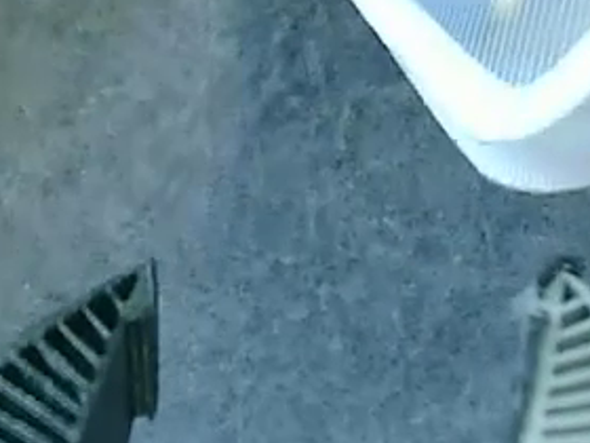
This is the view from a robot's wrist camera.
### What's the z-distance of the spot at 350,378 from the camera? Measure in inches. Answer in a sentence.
I'd estimate 11.4 inches.

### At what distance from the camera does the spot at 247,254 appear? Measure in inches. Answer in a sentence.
It's 12.0 inches away.

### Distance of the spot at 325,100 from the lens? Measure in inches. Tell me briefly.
Approximately 12.1 inches.

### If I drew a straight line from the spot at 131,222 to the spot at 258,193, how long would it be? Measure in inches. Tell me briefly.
Around 1.8 inches.

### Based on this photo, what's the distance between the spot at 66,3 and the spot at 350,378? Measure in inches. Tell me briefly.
Best guess: 6.9 inches.

